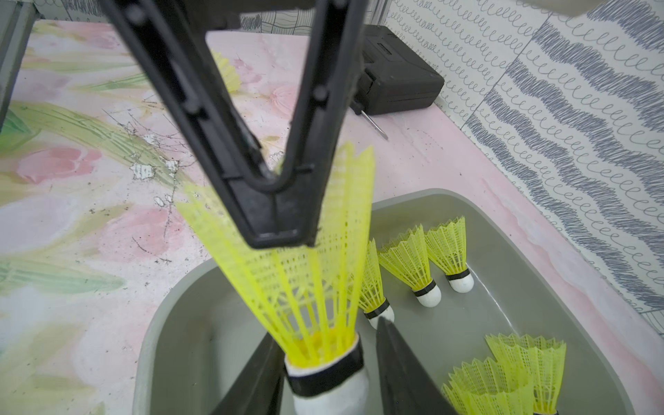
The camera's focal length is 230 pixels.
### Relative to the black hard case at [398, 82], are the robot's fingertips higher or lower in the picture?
In the picture, the robot's fingertips appear lower than the black hard case at [398, 82].

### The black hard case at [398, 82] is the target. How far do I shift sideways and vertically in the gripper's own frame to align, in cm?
Move 12.4 centimetres right and 8.2 centimetres up.

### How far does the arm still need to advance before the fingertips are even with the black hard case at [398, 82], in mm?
409 millimetres more.

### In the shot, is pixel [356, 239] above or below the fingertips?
In the shot, pixel [356, 239] is above the fingertips.

